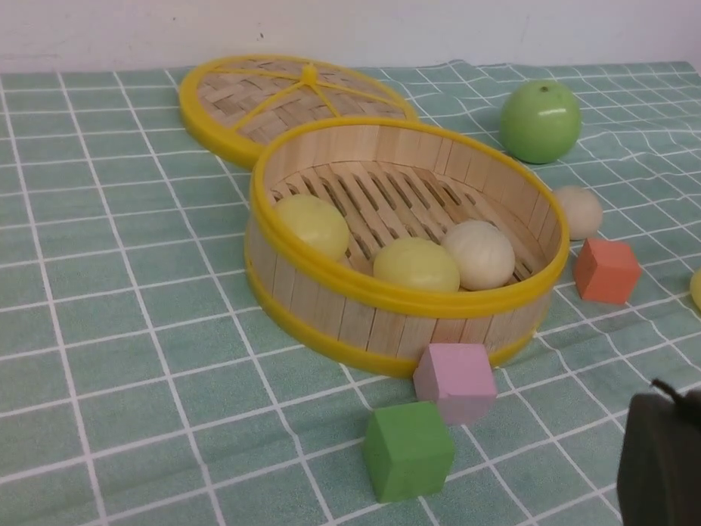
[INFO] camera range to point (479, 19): 0.818m
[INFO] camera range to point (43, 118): 0.578m
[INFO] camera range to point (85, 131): 0.573m
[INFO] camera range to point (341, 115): 0.609m
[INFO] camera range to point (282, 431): 0.368m
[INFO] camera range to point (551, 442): 0.387m
